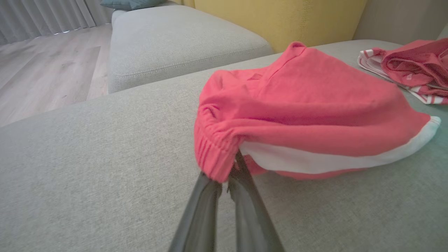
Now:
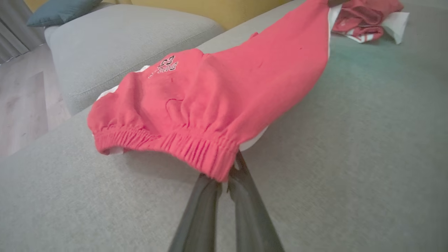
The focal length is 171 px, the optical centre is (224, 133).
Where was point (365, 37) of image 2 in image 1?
[432, 99]
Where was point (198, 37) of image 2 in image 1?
[246, 53]
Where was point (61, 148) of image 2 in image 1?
[85, 122]
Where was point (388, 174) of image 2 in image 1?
out of view
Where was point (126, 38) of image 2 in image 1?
[179, 36]
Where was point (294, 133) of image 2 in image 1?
[327, 187]
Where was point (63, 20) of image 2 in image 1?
[131, 7]
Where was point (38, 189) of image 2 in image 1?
[49, 156]
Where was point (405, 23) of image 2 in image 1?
out of view
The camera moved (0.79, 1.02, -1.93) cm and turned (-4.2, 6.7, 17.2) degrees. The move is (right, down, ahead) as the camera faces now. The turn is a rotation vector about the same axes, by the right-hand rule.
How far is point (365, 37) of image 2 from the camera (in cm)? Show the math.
Match in image 1: (432, 99)
Lens distortion: too large to triangulate
Depth ≈ 27.3 cm
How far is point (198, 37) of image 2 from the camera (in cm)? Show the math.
Match in image 1: (246, 53)
Lens distortion: small
Without the rotation = (246, 53) rotated by (4.2, -6.7, -17.2) degrees = (199, 37)
Parallax in x = 199 - 198 = 1 px, too small to triangulate
Depth ≈ 55.8 cm
